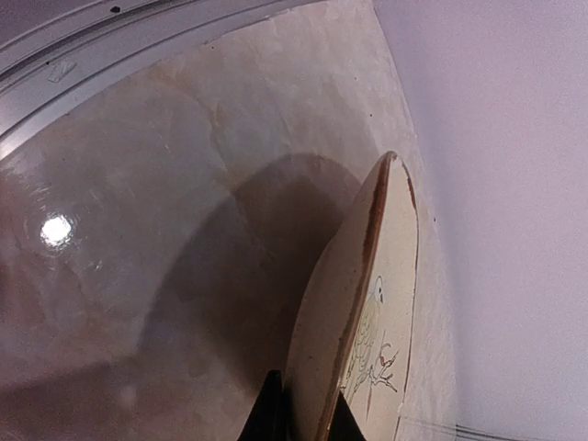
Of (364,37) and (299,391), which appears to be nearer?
(299,391)

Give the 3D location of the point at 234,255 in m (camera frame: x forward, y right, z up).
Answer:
(0.125, -0.023, -0.013)

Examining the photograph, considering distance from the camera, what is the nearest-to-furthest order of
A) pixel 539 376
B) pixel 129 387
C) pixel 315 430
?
pixel 315 430 < pixel 129 387 < pixel 539 376

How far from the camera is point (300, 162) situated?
0.508 ft

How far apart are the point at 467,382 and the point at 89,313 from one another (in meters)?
0.759

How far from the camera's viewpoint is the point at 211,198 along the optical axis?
116 mm

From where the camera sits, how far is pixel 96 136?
81mm

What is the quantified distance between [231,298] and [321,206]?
0.070 meters

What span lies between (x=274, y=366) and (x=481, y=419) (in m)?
0.907

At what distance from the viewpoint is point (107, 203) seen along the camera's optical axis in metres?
0.085

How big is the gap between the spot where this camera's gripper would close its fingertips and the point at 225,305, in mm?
43

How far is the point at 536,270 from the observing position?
333 mm

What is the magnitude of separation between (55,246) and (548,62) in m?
0.343

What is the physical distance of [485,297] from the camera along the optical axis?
16.25 inches

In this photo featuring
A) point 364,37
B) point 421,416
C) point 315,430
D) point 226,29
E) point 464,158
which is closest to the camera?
point 315,430

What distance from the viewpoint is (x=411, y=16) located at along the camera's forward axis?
0.245 metres

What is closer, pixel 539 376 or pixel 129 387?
pixel 129 387

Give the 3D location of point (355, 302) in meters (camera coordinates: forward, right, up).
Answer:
(0.074, 0.014, -0.019)

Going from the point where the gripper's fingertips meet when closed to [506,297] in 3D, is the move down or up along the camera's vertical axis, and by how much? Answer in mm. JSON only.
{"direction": "down", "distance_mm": 58}

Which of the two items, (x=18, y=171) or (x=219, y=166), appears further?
(x=219, y=166)

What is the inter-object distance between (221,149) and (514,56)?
0.267 m

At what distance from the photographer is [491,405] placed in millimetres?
614

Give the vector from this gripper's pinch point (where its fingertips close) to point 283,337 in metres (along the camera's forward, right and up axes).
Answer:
(0.053, -0.007, -0.004)

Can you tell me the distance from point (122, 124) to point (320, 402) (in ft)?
0.312

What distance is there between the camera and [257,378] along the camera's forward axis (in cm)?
13.4

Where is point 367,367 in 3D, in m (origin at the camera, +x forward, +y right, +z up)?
(0.180, 0.044, -0.088)

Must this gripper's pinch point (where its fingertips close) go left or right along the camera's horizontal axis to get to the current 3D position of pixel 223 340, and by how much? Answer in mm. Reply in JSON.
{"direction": "left", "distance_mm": 29}
